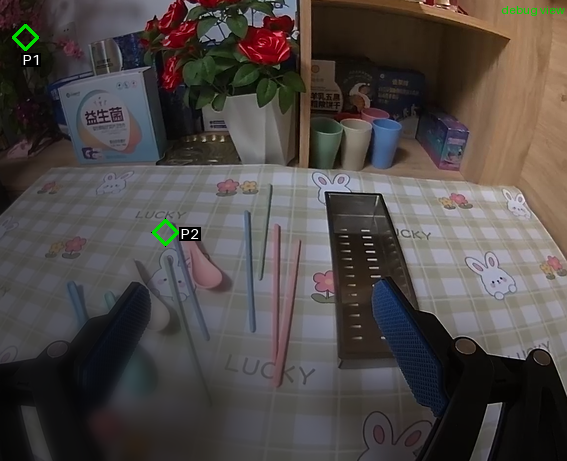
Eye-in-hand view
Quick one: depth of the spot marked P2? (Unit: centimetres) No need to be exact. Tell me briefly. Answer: Roughly 46 cm from the viewpoint.
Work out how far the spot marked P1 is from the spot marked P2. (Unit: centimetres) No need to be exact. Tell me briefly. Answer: Looks like 90 cm.
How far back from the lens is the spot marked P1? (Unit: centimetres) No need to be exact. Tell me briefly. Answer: That's 56 cm.
